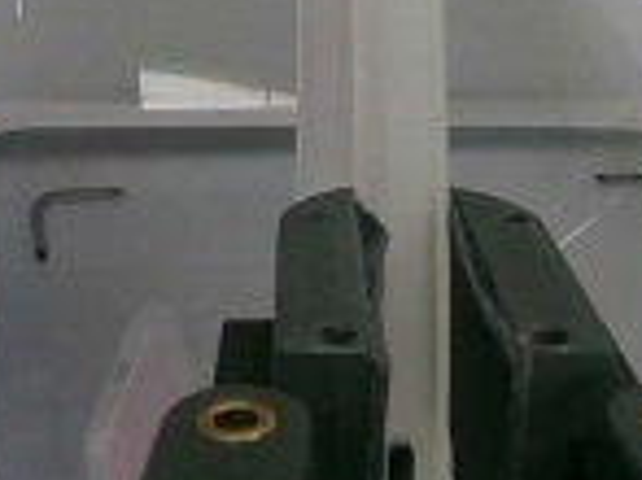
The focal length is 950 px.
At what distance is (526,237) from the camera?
0.313 feet

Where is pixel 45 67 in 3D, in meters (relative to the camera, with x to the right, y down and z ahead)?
(-0.069, -0.043, 0.236)

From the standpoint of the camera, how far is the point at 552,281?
0.286 ft

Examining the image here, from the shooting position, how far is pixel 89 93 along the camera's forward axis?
0.795ft

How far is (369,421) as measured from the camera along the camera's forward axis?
79 millimetres

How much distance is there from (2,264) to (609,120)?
0.631 ft

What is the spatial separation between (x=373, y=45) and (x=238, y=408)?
47 millimetres

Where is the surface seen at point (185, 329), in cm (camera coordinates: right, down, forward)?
(-3.1, 2.0, 21.9)

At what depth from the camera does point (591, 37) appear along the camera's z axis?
10.47 inches

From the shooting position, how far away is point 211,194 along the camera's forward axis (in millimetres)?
240

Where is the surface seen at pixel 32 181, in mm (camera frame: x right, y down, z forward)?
(-69, -14, 225)

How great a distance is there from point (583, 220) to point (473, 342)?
201 millimetres

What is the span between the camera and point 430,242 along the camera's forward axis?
0.099 metres

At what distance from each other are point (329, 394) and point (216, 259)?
0.155 meters

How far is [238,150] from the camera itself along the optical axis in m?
0.249

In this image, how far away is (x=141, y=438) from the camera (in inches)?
7.98
